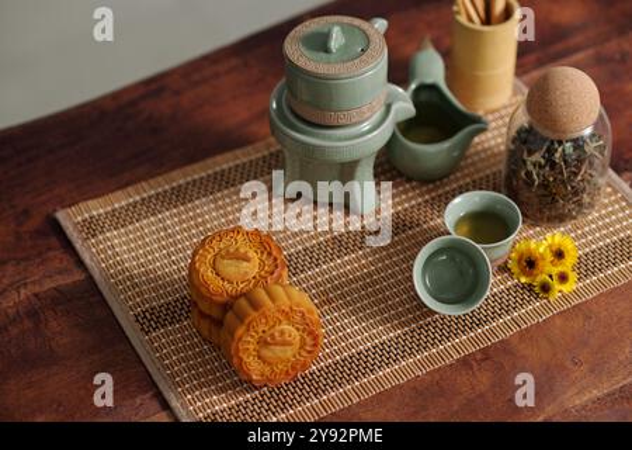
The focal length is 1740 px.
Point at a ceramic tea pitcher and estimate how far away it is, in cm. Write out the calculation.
Position in the image: (336, 106)
Edges: (336, 203), (337, 16)
Span in pixels = √((337 - 336)² + (203 - 16)²) = 187 px
Physical span ≈ 14.0 cm
Depth = focal length · physical span / span in pixels = 1740 · 14.0 / 187 = 130.3 cm
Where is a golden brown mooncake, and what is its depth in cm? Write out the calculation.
Position in the image: (271, 333)
Edges: (235, 369), (308, 298)
Span in pixels = √((308 - 235)² + (369 - 298)²) = 102 px
Physical span ≈ 7.2 cm
Depth = focal length · physical span / span in pixels = 1740 · 7.2 / 102 = 122.8 cm
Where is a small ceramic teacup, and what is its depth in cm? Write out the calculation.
Position in the image: (451, 274)
Edges: (424, 246), (479, 304)
Span in pixels = √((479 - 424)² + (304 - 246)²) = 80 px
Physical span ≈ 6.0 cm
Depth = focal length · physical span / span in pixels = 1740 · 6.0 / 80 = 130.5 cm
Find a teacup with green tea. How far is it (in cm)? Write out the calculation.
Position in the image: (485, 222)
Edges: (451, 201), (513, 241)
Span in pixels = √((513 - 451)² + (241 - 201)²) = 74 px
Physical span ≈ 5.7 cm
Depth = focal length · physical span / span in pixels = 1740 · 5.7 / 74 = 134.0 cm
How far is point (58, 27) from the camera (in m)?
1.467
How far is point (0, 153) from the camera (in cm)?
144.3
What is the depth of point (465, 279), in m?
1.320
